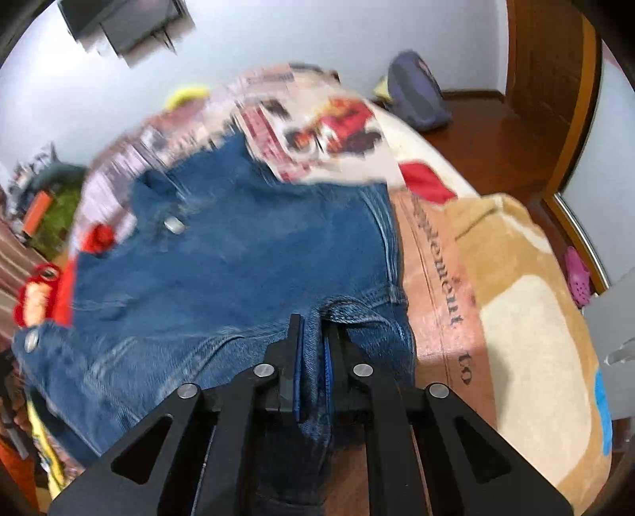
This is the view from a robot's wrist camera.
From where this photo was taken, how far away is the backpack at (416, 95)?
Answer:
Approximately 92.4cm.
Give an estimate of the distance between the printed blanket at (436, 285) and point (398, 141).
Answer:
Approximately 26.0cm.
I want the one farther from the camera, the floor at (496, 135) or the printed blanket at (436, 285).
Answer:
The floor.
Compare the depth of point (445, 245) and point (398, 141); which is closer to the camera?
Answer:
Point (445, 245).
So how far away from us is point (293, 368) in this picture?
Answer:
Approximately 8.0cm.
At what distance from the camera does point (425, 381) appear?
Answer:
Approximately 13.8cm.
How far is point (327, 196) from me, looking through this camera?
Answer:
Approximately 22.9cm.
